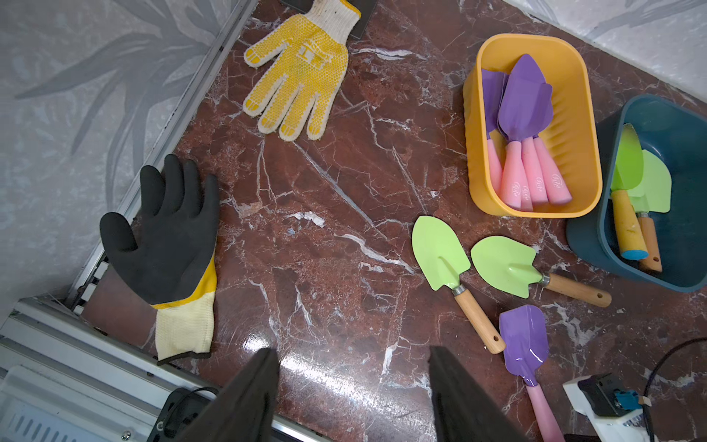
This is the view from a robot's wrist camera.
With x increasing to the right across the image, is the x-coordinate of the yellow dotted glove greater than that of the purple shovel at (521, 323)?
no

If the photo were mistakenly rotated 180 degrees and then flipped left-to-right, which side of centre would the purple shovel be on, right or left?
right

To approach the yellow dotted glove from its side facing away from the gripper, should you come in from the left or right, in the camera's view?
left

